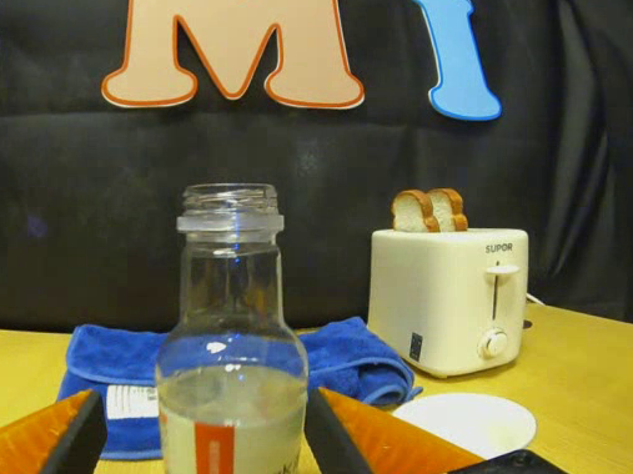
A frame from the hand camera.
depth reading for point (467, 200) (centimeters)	58
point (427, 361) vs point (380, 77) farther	point (380, 77)
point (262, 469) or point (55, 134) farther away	point (55, 134)
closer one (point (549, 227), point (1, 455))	point (1, 455)
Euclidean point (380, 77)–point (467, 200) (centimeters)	24
